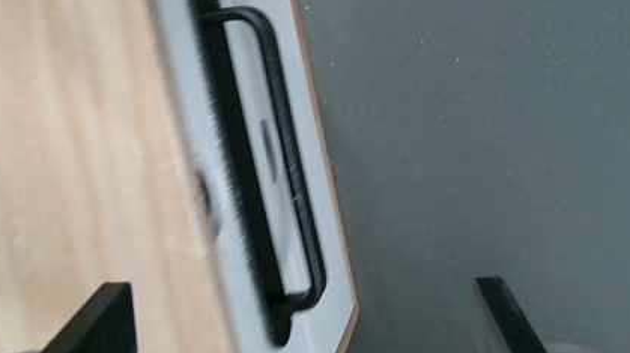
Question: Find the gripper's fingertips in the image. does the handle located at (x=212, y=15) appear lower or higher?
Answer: The handle located at (x=212, y=15) is higher in the image.

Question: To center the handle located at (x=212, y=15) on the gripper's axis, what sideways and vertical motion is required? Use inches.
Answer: The gripper should go 2.1 in to the left and 3.6 in up.

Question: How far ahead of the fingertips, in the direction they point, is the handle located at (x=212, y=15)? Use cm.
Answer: Still 13.1 cm.

